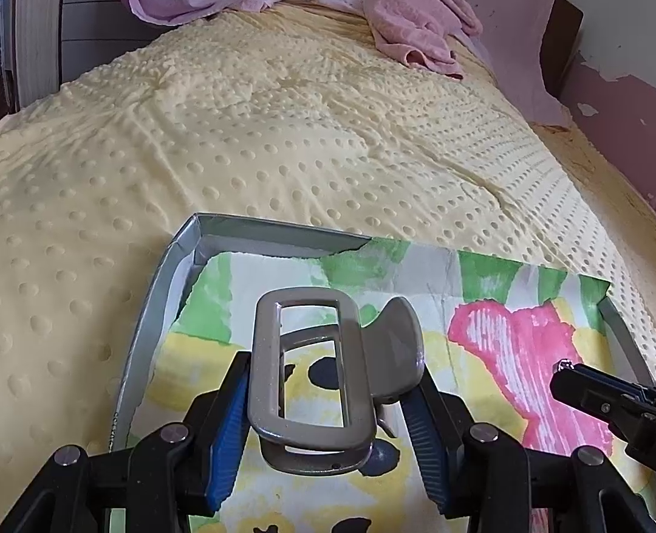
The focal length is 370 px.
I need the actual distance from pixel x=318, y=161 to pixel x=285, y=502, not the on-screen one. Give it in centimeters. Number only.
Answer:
25.0
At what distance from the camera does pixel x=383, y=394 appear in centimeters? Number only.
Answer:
10.3
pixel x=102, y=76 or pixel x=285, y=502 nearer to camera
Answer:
pixel x=285, y=502
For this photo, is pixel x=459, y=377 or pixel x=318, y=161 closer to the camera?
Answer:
pixel x=459, y=377
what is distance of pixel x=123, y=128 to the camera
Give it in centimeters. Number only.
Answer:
24.3
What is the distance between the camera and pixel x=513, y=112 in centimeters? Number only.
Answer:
76.5
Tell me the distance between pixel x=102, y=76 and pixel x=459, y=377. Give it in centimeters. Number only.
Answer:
49.3
